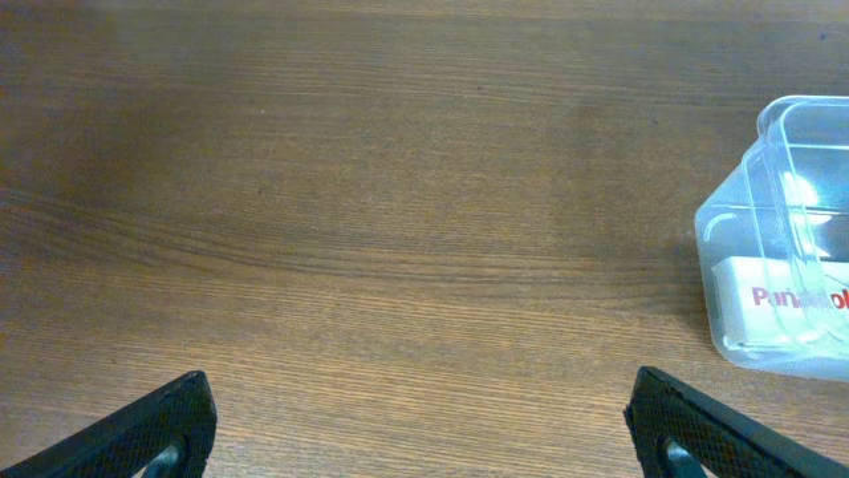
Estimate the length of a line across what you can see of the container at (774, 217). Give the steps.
Physical size ≈ 15.4 cm
Edge pixels: (772, 102), (772, 371)
Apparent size = 371 − 102 = 269 px
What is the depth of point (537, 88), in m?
0.363
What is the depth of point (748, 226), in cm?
25.1
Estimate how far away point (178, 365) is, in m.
0.282
